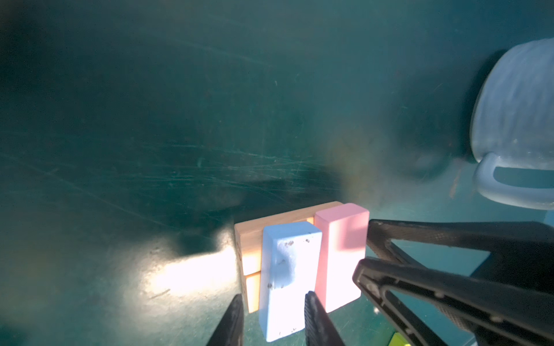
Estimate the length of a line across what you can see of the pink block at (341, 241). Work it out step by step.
Real span ≈ 6.0 cm
Endpoints: (341, 205), (341, 306)
Span in pixels = 306 - 205 = 101 px
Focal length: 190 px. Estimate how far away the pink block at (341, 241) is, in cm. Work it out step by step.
Distance from the camera = focal length · real span / span in pixels = 190 · 6.0 / 101 = 11.3 cm
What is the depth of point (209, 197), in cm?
10.3
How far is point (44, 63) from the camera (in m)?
0.07
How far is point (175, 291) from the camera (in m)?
0.11
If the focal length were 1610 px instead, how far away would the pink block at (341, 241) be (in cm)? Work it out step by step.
Distance from the camera = focal length · real span / span in pixels = 1610 · 6.0 / 101 = 95.6 cm
